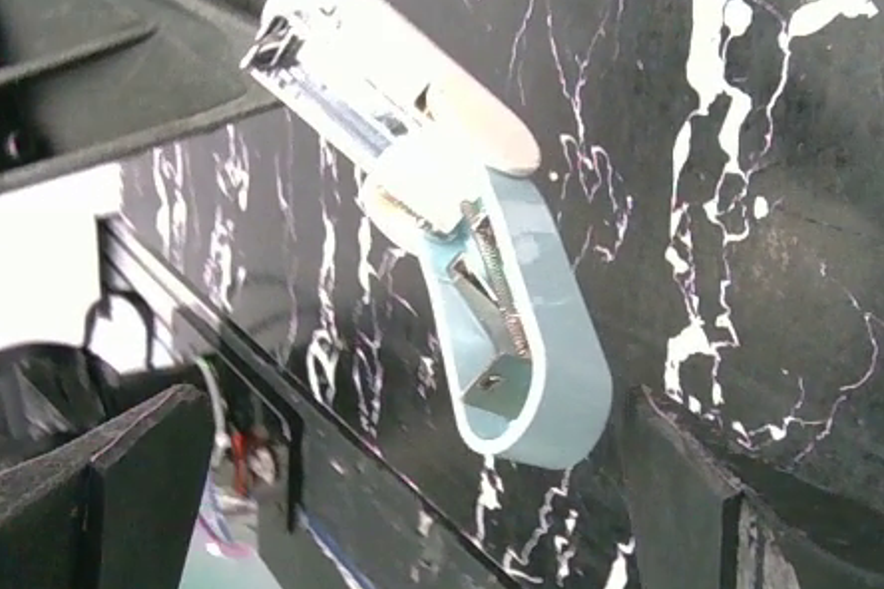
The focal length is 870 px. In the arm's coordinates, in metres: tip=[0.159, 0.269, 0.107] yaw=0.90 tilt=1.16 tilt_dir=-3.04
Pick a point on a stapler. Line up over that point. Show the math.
Stapler: at (439, 146)
Where the gripper would land: (761, 345)
Offset right in the image ≈ -0.015 m
Offset up in the image ≈ 0.044 m
Image right, in the arm's axes = (cos(yaw), sin(yaw)) = (cos(0.90), sin(0.90)) = (0.622, 0.783)
Image up, in the arm's axes = (-sin(yaw), cos(yaw)) = (-0.783, 0.622)
Move = offset right × image right + offset up × image up = -0.015 × (0.622, 0.783) + 0.044 × (-0.783, 0.622) = (-0.044, 0.016) m
New position = tip + move = (0.159, 0.269) + (-0.044, 0.016) = (0.115, 0.285) m
Distance to move = √((-0.044)² + 0.016²) = 0.047 m
Lined up before moving (within 0.02 m)? 0.047 ≥ 0.02, so no
